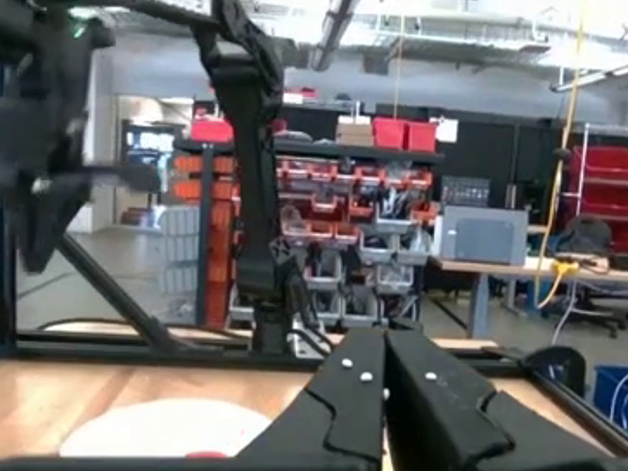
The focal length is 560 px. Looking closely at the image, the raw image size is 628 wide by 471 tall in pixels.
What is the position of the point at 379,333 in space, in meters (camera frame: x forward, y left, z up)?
(0.101, -0.012, -0.018)

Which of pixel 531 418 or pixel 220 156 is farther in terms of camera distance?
pixel 220 156

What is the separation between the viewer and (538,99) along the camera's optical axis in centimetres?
506.1

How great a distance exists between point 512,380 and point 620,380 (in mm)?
2520

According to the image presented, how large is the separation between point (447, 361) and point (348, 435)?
0.03m

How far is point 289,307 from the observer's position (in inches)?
30.44

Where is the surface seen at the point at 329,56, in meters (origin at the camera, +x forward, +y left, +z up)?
(4.826, -0.136, 1.536)

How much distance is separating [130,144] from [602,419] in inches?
171.79

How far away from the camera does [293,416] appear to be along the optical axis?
0.07 metres

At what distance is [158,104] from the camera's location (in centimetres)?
451.7

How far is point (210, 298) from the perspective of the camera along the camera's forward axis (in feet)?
8.24

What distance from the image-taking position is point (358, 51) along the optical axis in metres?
4.98

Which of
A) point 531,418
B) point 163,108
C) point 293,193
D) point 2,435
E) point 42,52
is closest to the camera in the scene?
point 531,418

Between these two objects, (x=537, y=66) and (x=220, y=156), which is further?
(x=537, y=66)

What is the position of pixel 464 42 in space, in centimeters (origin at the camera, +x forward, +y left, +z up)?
(488.9, -132.0, 168.8)

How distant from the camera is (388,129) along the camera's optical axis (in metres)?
2.59

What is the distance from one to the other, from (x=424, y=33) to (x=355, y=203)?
117.87 inches

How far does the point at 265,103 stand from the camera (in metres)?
0.67

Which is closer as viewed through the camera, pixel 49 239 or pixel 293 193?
pixel 49 239

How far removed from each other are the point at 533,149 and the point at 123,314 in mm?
4194

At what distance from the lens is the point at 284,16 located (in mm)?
4759

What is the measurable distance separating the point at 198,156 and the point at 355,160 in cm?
76.1

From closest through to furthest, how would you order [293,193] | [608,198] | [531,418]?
[531,418] → [293,193] → [608,198]
